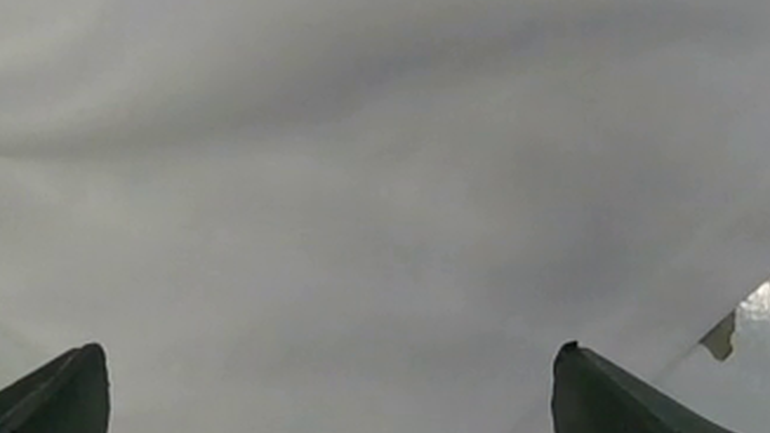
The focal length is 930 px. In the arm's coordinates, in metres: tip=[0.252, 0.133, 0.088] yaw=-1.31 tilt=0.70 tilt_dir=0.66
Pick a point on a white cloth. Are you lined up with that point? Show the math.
White cloth: pixel (330, 50)
Where the gripper would land if it went straight down: (434, 260)
Error right in the image ~ -0.026 m
Error up in the image ~ 0.048 m
Image right, in the arm's axes = (cos(yaw), sin(yaw)) = (cos(-1.31), sin(-1.31)) = (0.258, -0.966)
Image up, in the arm's axes = (-sin(yaw), cos(yaw)) = (0.966, 0.258)
Move = error right * image right + error up * image up = -0.026 * (0.258, -0.966) + 0.048 * (0.966, 0.258) = (0.040, 0.037) m
Target = tip + move = (0.252, 0.133) + (0.040, 0.037) = (0.292, 0.170) m
Distance to move = sqrt(0.040**2 + 0.037**2) = 0.054 m
Lined up (within 0.02 m)? 0.054 >= 0.02, so no
